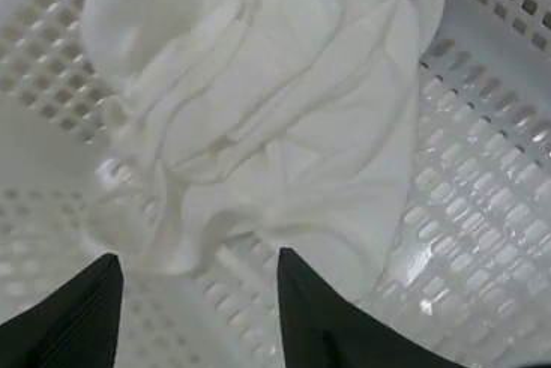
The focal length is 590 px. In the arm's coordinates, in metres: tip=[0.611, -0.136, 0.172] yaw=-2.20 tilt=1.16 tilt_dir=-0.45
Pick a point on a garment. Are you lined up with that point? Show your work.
Garment: at (260, 66)
Going straight down, the gripper lands at: (325, 299)
Offset right in the image ≈ -0.017 m
Offset up in the image ≈ 0.104 m
Image right, in the arm's axes = (cos(yaw), sin(yaw)) = (cos(-2.20), sin(-2.20)) = (-0.589, -0.808)
Image up, in the arm's axes = (-sin(yaw), cos(yaw)) = (0.808, -0.589)
Move = offset right · image right + offset up · image up = -0.017 · (-0.589, -0.808) + 0.104 · (0.808, -0.589) = (0.094, -0.048) m
Target = tip + move = (0.611, -0.136) + (0.094, -0.048) = (0.705, -0.184) m
Distance to move = √(0.094² + (-0.048)²) = 0.106 m
Lined up (within 0.02 m)? 0.106 ≥ 0.02, so no
